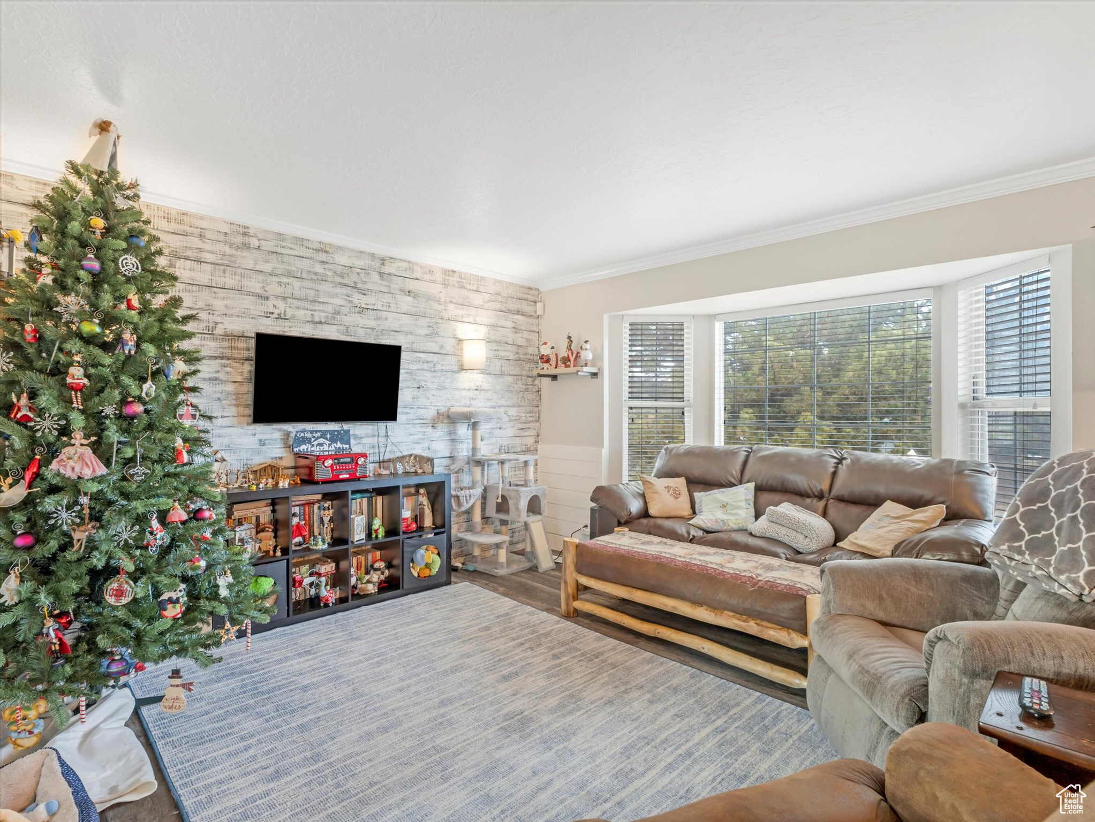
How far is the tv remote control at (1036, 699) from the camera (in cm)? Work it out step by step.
Edges: (1036, 678), (1036, 717)
Physical span across the view ≈ 7.3 cm
Span in the image = 717 - 678 = 39 px
Focal length ≈ 570 px
Distance from the camera = focal length × physical span / span in the image = 570 × 7.3 / 39 = 106.7 cm
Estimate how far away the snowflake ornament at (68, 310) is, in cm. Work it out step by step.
Edges: (54, 308), (87, 308)
Physical span across the view ≈ 12.1 cm
Span in the image = 87 - 54 = 33 px
Distance from the camera = focal length × physical span / span in the image = 570 × 12.1 / 33 = 209.0 cm
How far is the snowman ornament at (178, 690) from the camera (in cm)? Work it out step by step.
Edges: (178, 668), (165, 712)
Physical span across the view ≈ 18.0 cm
Span in the image = √((178 - 165)² + (712 - 668)²) = 46 px
Distance from the camera = focal length × physical span / span in the image = 570 × 18.0 / 46 = 223.0 cm
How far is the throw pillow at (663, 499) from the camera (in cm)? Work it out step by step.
Edges: (639, 476), (692, 516)
Physical span across the view ≈ 45.2 cm
Span in the image = √((692 - 639)² + (516 - 476)²) = 66 px
Distance from the camera = focal length × physical span / span in the image = 570 × 45.2 / 66 = 390.4 cm
